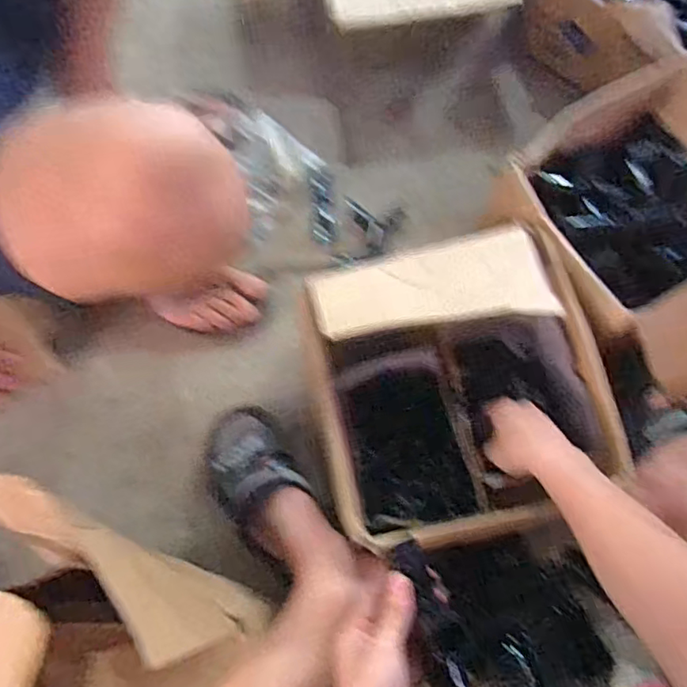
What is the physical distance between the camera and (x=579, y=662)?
58.9 cm

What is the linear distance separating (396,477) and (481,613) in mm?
183

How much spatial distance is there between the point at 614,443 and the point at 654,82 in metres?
0.529

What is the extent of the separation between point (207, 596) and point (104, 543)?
0.122 metres

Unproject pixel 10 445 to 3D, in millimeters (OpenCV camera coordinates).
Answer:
(-441, 139, 791)

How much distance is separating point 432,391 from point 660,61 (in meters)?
0.559

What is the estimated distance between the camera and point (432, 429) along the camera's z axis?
2.120 feet

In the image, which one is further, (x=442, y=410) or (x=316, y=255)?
(x=316, y=255)

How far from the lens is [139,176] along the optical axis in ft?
1.189

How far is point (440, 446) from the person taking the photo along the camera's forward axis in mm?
638

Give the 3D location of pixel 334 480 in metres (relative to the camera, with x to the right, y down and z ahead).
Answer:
(-0.008, 0.145, 0.593)

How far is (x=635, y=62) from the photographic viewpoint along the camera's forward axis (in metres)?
0.818

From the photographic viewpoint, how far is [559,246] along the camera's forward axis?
2.182ft

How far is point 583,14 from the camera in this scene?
85.7 centimetres

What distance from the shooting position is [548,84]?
99.5 cm

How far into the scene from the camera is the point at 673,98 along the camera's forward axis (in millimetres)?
815

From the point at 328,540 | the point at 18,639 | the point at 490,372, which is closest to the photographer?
the point at 18,639

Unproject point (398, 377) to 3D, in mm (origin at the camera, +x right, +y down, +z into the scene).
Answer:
(67, 41, 668)

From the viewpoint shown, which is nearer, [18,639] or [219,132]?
[18,639]

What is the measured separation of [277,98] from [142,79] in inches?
9.17

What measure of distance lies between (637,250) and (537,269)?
179mm

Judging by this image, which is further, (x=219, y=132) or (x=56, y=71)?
(x=219, y=132)

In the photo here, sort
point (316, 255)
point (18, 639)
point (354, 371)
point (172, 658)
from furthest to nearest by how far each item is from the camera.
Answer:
point (316, 255) > point (354, 371) > point (18, 639) > point (172, 658)
